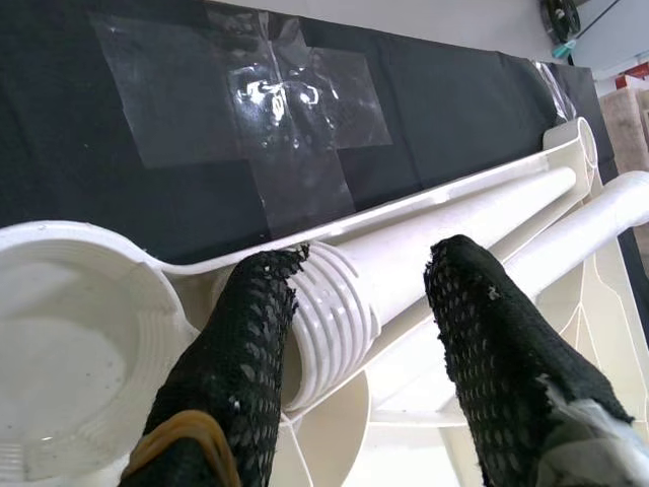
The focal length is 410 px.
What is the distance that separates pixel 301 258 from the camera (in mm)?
111

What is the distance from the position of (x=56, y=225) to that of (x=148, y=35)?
97 millimetres

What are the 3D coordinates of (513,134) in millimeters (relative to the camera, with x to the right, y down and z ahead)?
(156, -87, 339)

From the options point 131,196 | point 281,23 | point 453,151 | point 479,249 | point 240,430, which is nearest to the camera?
point 240,430

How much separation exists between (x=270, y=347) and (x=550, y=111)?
428 millimetres

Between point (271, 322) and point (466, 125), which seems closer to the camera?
point (271, 322)

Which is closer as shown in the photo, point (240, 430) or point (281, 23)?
point (240, 430)

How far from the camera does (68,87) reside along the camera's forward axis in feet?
0.430

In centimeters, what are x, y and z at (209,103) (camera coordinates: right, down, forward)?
(-4.6, -5.5, 16.6)

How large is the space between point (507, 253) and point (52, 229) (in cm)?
21.1

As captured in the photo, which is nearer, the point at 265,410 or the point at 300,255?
the point at 265,410

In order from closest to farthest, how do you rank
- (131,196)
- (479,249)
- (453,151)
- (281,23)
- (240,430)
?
(240,430) < (479,249) < (131,196) < (281,23) < (453,151)

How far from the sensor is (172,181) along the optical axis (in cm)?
15.0

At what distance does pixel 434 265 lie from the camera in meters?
0.099

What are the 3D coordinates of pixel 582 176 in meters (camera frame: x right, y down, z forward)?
(0.201, -0.049, 0.319)

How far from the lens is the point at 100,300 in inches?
4.32

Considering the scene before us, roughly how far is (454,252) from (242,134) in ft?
0.377

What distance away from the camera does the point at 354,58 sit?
227mm

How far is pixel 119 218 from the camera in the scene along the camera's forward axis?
13.5cm

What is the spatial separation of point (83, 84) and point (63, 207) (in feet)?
0.140

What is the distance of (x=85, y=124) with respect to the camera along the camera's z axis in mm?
133

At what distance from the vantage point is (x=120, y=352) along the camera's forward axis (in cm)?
11.3

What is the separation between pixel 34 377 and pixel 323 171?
0.139 meters
